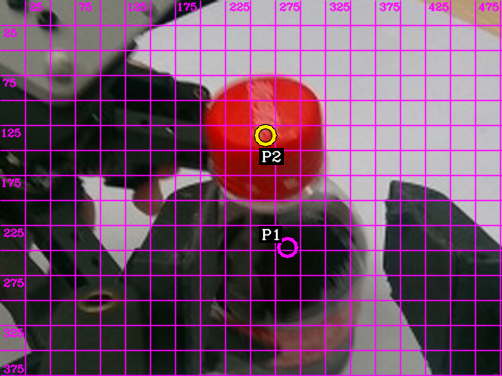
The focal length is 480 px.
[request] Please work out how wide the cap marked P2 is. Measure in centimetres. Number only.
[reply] 2.9
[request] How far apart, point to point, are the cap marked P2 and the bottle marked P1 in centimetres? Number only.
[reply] 3.6
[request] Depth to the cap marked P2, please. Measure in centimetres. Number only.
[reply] 11.8
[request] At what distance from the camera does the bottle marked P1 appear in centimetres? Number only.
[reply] 13.7
